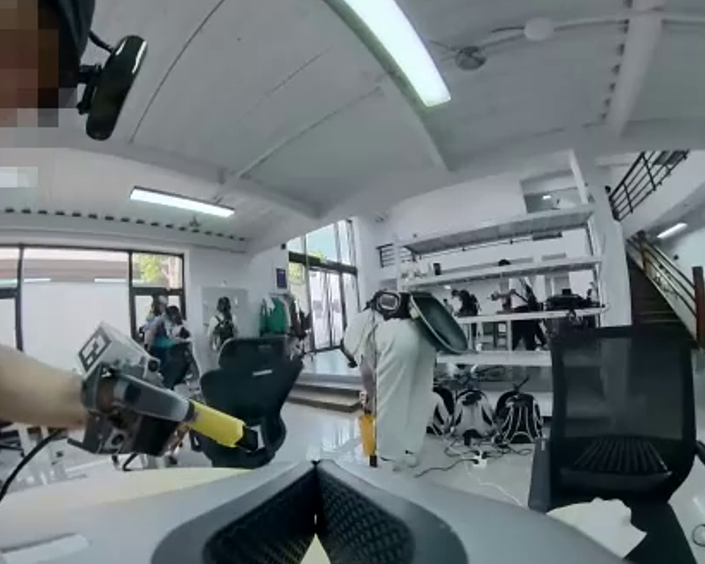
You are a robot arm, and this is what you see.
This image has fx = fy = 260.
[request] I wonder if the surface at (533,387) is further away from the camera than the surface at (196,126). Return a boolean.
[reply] true
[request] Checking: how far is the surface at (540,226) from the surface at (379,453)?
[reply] roughly 8.2 feet
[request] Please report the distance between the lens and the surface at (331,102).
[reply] roughly 6.6 feet
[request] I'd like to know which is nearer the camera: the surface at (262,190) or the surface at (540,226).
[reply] the surface at (540,226)
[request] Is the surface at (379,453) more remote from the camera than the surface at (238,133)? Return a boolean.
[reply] false
